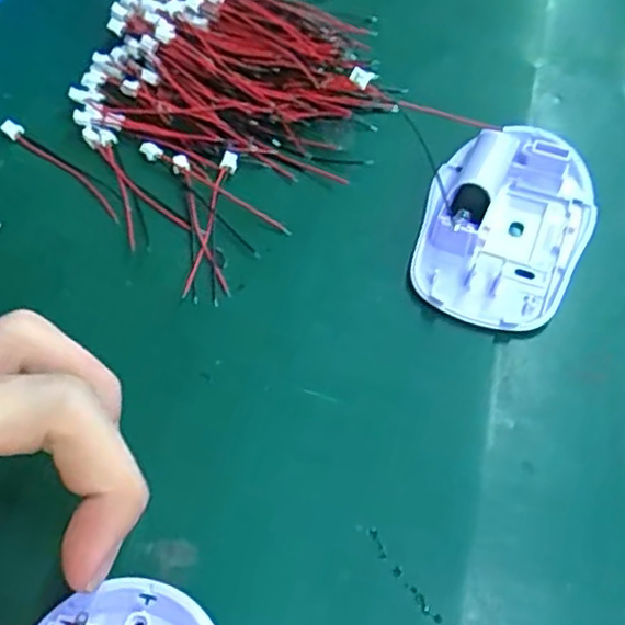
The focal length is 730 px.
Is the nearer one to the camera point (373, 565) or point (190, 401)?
point (373, 565)

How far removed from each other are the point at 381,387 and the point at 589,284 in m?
0.090

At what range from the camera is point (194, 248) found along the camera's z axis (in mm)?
274

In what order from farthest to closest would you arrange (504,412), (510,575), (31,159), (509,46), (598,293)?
(509,46)
(31,159)
(598,293)
(504,412)
(510,575)

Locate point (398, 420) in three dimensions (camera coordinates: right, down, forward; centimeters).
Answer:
(2.8, 3.5, 23.8)

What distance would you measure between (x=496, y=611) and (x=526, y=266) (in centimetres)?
12.4

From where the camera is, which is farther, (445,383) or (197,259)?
(197,259)

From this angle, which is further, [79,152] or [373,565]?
[79,152]

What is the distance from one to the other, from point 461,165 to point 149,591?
0.648ft

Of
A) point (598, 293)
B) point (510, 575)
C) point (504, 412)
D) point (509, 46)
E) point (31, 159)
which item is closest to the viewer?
point (510, 575)

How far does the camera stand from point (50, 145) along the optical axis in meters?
0.300

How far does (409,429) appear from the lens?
9.30 inches

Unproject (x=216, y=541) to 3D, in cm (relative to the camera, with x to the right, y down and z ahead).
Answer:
(-2.8, 6.7, 21.3)

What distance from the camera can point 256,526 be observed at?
216 mm

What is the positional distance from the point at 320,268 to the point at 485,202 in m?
0.067

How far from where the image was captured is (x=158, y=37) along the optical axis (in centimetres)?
31.6

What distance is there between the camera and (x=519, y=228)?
0.282 meters

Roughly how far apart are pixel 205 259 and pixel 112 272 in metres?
0.033

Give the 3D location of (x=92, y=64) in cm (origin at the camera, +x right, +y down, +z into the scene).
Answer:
(-9.4, -10.6, 31.9)

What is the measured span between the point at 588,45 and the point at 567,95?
0.047 meters

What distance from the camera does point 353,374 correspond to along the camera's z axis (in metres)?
0.247

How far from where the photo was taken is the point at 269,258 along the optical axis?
0.273 meters

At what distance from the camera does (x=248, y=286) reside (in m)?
0.265
